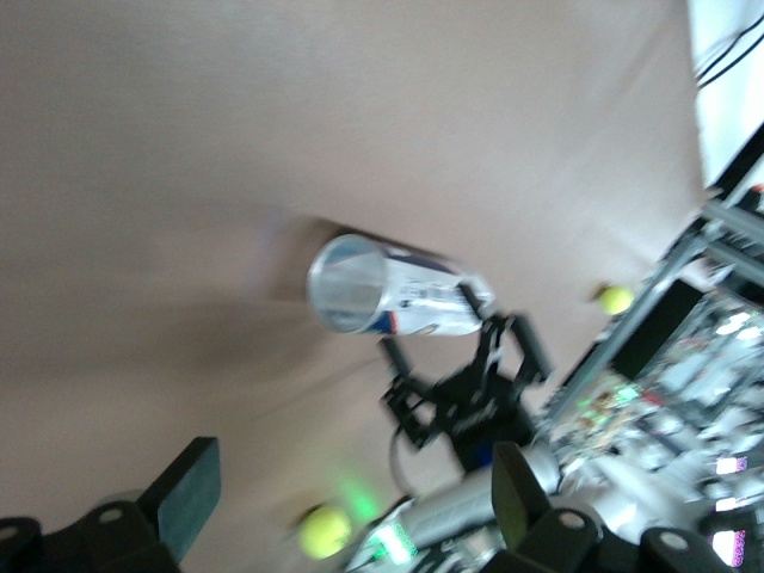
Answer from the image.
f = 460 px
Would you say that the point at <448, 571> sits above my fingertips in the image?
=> no
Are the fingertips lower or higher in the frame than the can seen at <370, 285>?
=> lower
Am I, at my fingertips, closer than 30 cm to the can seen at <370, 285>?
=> yes
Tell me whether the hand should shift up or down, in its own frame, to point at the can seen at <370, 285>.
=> up
